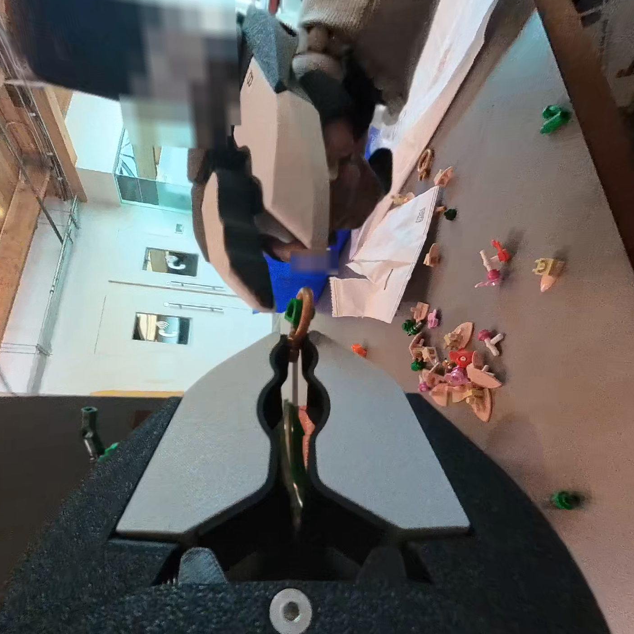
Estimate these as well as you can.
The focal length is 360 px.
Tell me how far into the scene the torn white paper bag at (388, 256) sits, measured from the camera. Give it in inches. 12.8
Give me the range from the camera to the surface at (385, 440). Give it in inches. 3.1
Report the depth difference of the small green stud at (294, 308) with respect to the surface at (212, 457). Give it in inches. 1.9
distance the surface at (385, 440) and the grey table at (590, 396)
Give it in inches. 5.1
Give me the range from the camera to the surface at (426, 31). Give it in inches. 8.8
